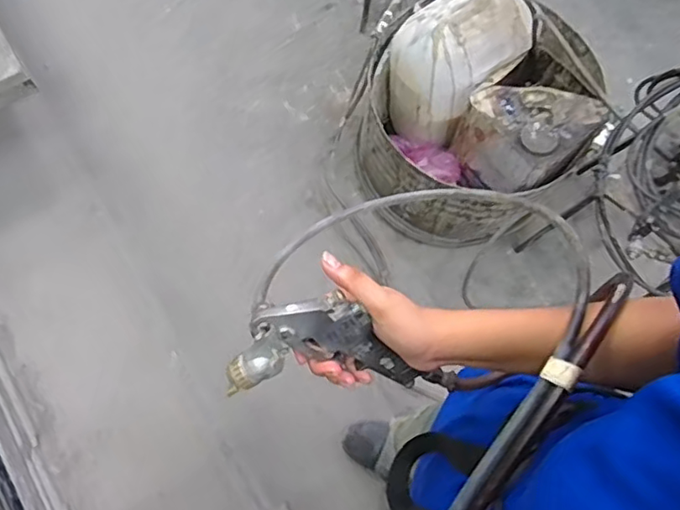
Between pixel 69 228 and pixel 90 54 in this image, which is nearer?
pixel 69 228

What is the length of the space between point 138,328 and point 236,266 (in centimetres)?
28.8

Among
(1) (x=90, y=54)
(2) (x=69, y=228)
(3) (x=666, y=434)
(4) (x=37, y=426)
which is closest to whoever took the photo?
(3) (x=666, y=434)

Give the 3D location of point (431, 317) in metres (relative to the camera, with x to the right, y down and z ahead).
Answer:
(0.072, 0.049, 0.457)

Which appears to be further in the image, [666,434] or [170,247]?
[170,247]

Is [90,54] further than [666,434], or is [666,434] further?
[90,54]

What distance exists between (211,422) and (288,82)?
0.963 metres

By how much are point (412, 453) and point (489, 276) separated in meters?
1.016

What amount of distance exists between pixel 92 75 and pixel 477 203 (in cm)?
115.4

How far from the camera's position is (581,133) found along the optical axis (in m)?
1.239

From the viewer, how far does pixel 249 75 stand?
5.446ft

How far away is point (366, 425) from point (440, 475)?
33.76 inches

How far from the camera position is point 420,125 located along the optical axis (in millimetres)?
1408

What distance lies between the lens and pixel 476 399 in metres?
0.589

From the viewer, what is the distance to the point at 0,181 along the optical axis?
1.570 m

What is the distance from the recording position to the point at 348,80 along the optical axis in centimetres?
169.6

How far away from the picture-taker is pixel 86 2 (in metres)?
1.778

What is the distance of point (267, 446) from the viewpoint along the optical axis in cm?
138.7

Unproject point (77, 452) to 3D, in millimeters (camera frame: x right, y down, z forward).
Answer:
(-626, 471, 1380)

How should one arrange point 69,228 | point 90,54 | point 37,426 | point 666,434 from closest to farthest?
point 666,434 < point 37,426 < point 69,228 < point 90,54

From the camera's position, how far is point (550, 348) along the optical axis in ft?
1.442

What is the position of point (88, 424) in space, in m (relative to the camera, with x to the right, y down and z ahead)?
(-0.609, 0.410, 1.402)

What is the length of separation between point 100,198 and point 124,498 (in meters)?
0.766
